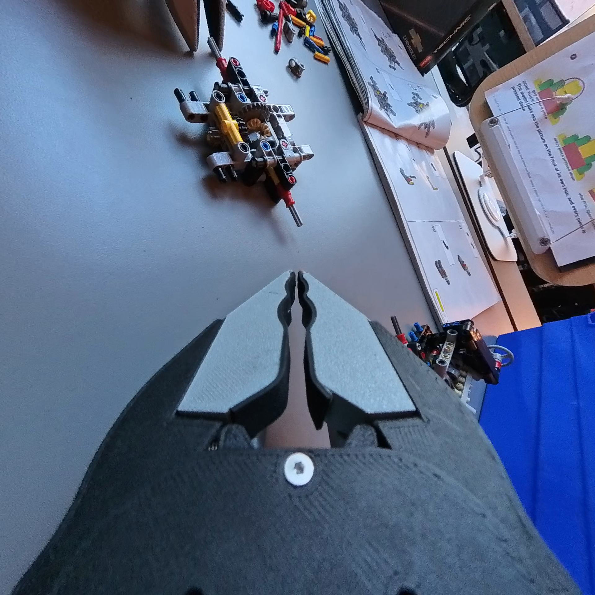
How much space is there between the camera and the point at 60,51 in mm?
127

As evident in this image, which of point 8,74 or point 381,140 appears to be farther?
point 381,140

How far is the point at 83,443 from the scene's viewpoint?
0.094 meters

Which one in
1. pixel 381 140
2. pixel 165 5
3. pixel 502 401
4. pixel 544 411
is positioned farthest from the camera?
pixel 381 140

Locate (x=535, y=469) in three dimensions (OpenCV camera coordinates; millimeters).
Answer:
(184, 133, 193)

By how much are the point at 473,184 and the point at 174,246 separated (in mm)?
578

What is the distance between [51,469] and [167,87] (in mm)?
205

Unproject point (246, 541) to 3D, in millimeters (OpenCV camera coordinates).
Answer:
(-8, 40, 41)

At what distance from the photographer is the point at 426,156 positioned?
37.3 centimetres

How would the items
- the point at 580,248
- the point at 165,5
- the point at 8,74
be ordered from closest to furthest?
the point at 8,74, the point at 165,5, the point at 580,248

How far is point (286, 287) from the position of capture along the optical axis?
117 millimetres

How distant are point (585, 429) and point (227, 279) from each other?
0.292 meters

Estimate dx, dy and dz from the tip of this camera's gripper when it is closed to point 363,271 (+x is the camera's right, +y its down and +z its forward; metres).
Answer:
(0.059, -0.009, 0.069)

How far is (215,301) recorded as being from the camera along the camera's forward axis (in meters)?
0.138

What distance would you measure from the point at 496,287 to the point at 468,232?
112 millimetres

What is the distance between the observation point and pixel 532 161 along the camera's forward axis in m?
0.360

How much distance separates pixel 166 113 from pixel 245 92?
2.01 inches

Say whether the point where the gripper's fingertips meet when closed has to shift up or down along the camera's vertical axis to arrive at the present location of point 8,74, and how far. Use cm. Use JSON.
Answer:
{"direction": "up", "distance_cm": 8.6}

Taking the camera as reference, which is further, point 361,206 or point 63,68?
point 361,206

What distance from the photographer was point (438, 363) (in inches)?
7.44

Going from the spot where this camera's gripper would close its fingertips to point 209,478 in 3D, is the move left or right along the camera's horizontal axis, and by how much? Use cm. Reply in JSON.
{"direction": "left", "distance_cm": 1.7}

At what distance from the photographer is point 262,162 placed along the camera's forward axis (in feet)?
0.511

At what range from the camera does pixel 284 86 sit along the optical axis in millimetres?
227

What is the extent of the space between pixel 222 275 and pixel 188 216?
3.8cm

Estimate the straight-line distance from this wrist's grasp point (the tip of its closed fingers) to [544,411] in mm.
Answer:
263

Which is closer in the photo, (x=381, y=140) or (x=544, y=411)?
(x=544, y=411)

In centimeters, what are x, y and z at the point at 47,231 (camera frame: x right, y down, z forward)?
(-10.5, -2.8, 10.5)
